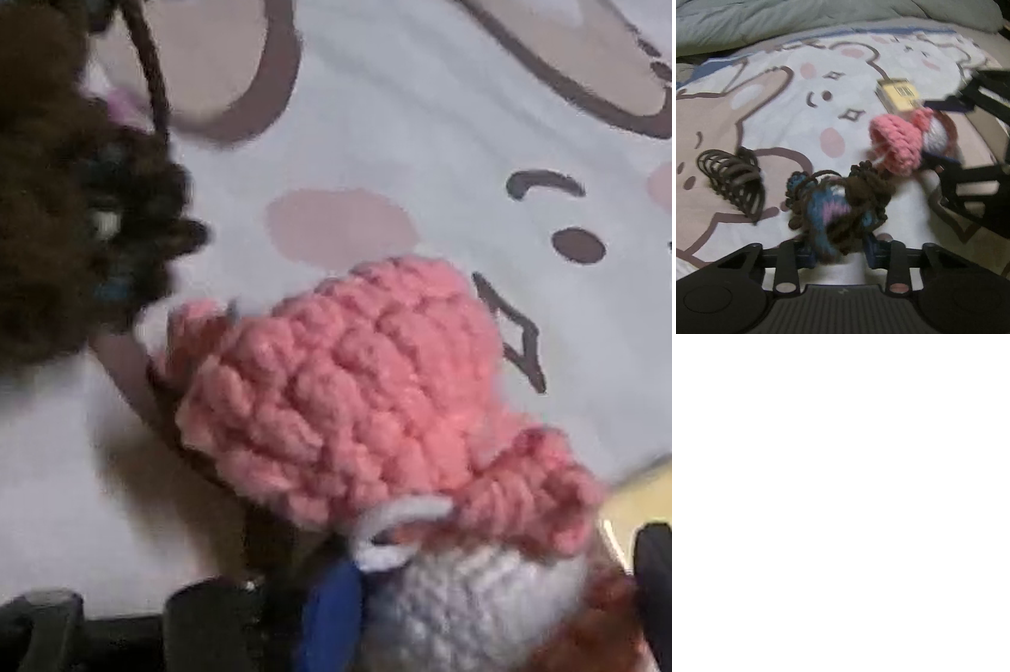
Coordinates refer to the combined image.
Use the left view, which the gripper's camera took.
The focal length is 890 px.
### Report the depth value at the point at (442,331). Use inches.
5.1 in

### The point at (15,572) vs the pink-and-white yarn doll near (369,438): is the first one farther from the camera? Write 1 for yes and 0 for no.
1

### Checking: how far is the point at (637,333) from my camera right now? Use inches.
10.7 in

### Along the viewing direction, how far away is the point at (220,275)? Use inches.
8.0 in

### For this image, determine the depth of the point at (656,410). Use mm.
259 mm

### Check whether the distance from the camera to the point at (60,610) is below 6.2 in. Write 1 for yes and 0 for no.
1

